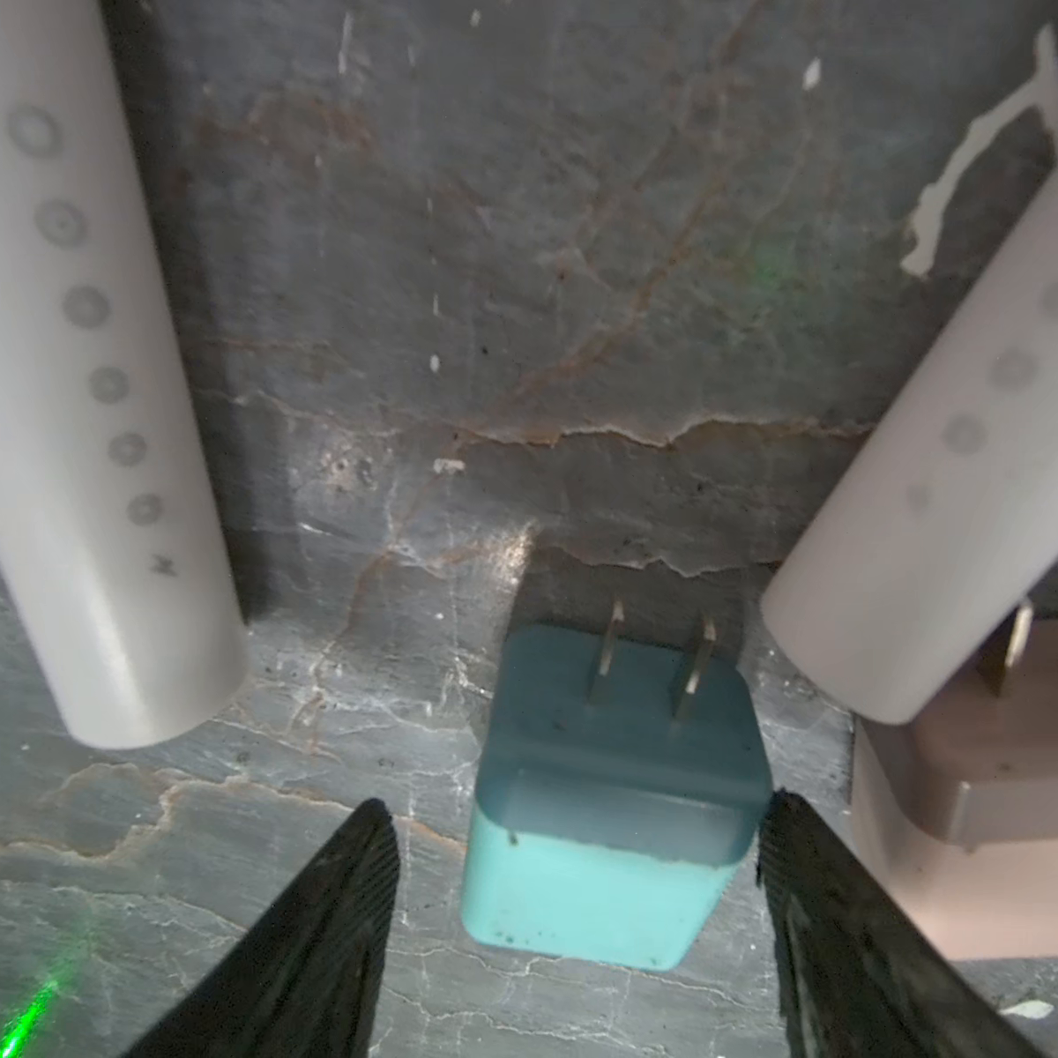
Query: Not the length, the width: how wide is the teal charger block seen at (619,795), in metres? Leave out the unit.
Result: 0.039
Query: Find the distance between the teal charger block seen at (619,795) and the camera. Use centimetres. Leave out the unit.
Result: 8.0
